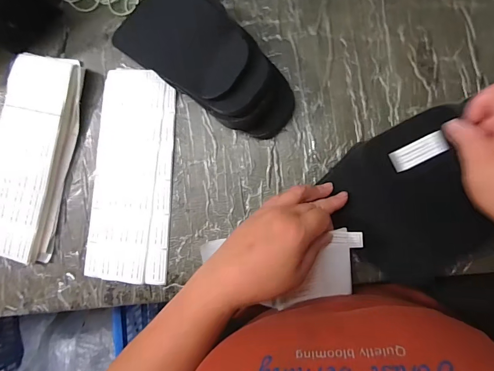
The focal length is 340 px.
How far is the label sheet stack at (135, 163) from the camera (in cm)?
43.3
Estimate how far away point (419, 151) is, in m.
0.32
